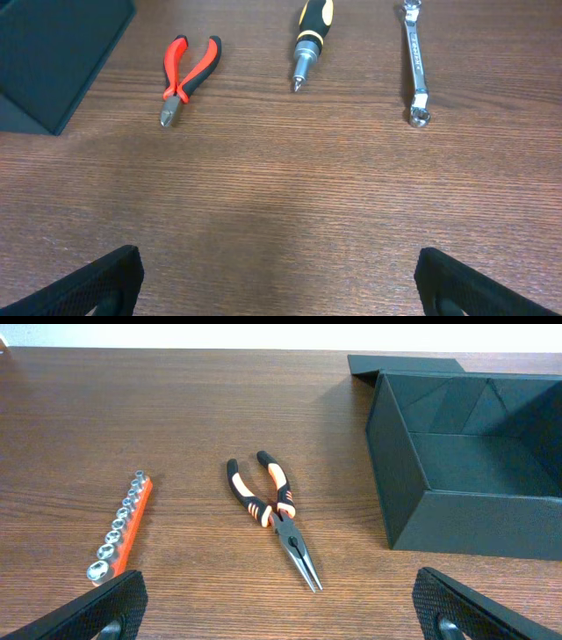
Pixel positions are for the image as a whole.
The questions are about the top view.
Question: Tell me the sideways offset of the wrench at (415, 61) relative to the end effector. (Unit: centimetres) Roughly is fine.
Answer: right: 12 centimetres

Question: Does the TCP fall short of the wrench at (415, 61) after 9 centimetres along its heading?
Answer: yep

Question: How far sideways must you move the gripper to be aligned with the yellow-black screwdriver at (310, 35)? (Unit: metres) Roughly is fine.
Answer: right: 0.03 metres

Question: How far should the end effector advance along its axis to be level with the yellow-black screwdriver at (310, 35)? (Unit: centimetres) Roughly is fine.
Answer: approximately 21 centimetres

